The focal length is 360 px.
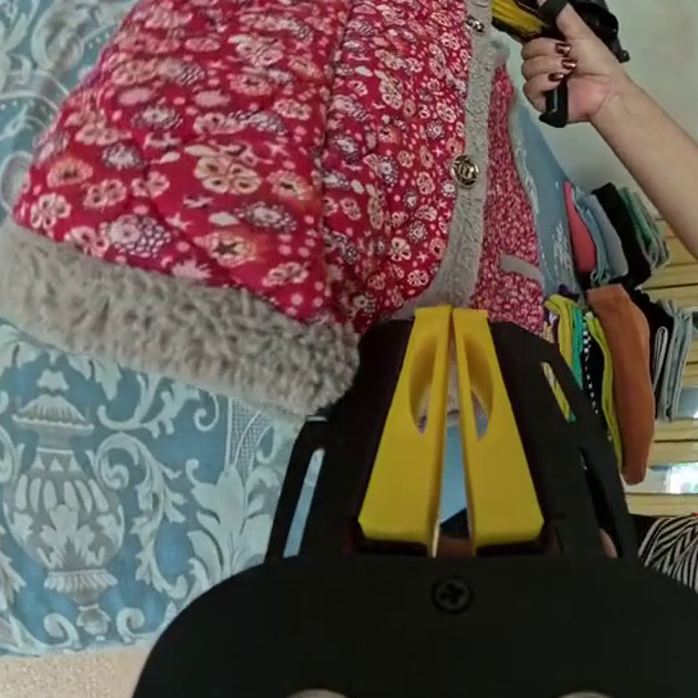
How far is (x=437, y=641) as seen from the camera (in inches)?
1.69

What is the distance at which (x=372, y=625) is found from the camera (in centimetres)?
4.7

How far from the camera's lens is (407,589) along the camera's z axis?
50mm

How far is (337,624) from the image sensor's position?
4.9 centimetres

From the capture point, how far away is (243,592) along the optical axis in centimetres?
5.5

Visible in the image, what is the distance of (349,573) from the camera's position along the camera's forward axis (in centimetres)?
5.5

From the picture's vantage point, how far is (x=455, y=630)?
44 millimetres

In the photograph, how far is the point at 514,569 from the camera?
48 millimetres

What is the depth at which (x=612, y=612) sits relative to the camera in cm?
3.7
